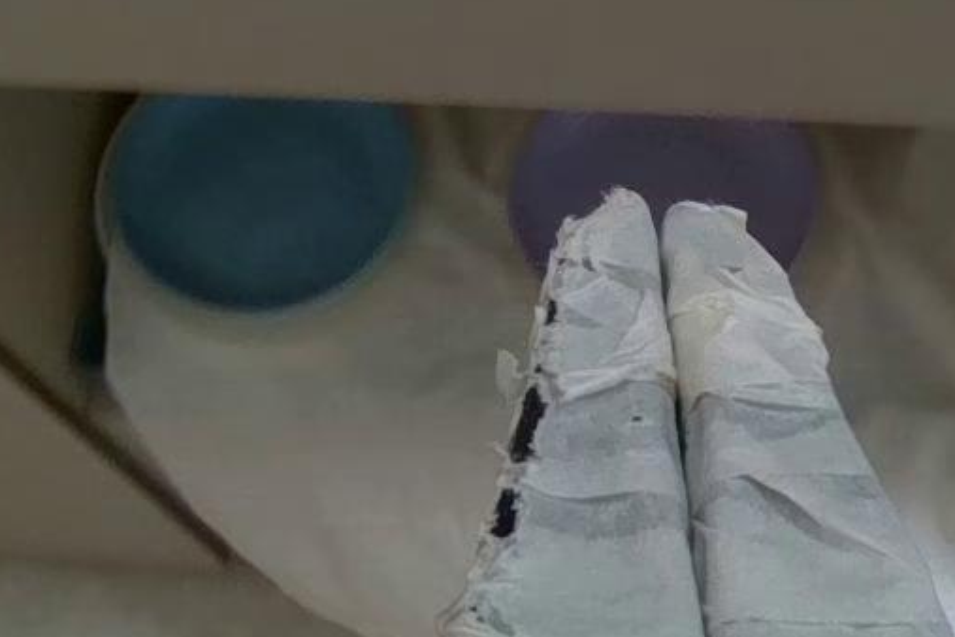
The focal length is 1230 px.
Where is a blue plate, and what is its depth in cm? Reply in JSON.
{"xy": [262, 198], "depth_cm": 82.5}
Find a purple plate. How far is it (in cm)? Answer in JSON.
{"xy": [667, 170], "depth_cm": 82.9}
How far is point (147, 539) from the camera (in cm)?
108.7
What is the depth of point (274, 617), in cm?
119.1
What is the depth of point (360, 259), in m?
0.804
